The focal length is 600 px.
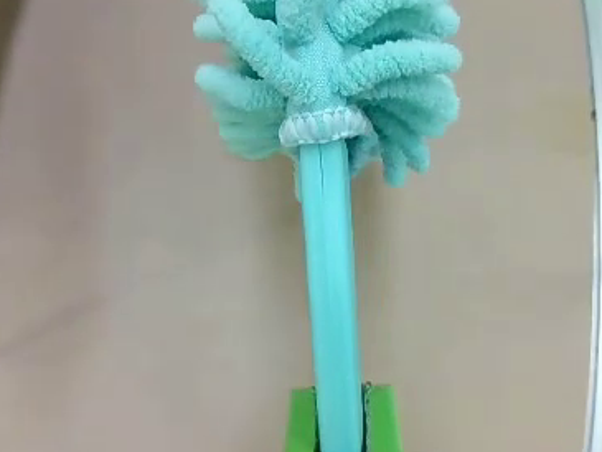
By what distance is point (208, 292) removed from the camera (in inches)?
13.76

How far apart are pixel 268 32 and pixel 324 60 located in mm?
12

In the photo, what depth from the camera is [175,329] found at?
0.345 m

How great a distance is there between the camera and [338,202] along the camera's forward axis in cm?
11.4

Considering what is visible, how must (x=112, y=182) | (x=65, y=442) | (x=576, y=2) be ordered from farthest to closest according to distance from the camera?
(x=576, y=2) → (x=112, y=182) → (x=65, y=442)

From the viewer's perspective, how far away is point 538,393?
337 mm

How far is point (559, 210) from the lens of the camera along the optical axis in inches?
14.22

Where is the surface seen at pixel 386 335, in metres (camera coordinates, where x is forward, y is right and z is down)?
(0.345, 0.050, 0.064)

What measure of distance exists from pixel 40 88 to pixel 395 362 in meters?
0.294

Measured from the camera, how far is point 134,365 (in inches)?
13.39

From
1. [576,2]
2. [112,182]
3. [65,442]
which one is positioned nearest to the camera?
[65,442]

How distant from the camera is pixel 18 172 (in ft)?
1.199

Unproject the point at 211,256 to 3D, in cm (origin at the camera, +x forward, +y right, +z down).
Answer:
(35.4, -5.3, 1.8)

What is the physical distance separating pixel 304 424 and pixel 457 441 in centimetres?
24.1

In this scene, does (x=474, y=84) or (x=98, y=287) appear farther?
(x=474, y=84)

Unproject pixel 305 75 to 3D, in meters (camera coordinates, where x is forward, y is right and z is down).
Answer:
(0.108, 0.001, -0.028)

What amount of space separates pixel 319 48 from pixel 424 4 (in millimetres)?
23

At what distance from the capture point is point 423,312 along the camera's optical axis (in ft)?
1.140

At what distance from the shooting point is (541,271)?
0.353 metres

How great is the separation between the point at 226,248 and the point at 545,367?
20.8 cm

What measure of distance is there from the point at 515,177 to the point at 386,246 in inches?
3.80

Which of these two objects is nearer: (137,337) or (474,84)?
(137,337)

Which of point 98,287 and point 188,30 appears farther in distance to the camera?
point 188,30
